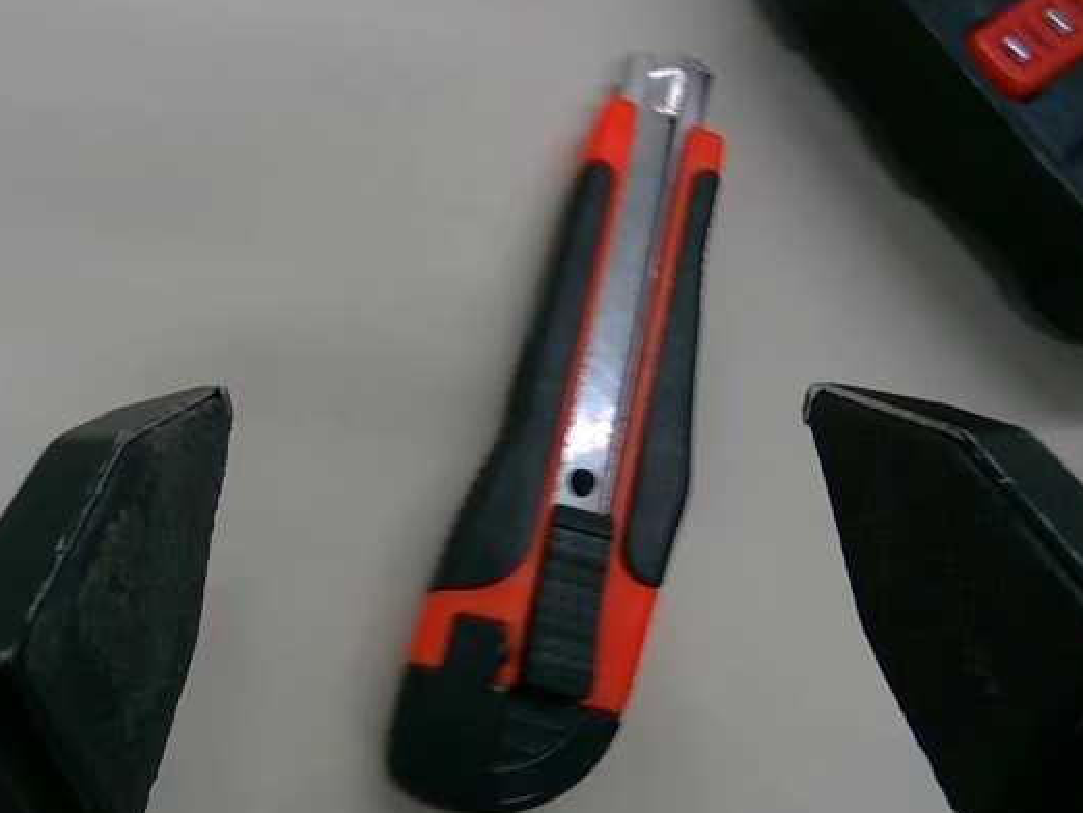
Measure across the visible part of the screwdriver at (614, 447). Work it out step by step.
True size ≈ 3.4 cm
Edges: (504, 415), (687, 469)
Size in pixels = √((687 − 504)² + (469 − 415)²) = 191 px
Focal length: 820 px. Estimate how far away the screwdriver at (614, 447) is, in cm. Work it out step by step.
Depth = focal length × true size ÷ size in pixels = 820 × 3.4 ÷ 191 = 14.6 cm
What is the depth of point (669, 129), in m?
0.170
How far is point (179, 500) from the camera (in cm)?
8.0
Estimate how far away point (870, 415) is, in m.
0.084
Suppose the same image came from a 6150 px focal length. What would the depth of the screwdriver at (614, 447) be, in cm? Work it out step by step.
Depth = focal length × true size ÷ size in pixels = 6150 × 3.4 ÷ 191 = 109.5 cm
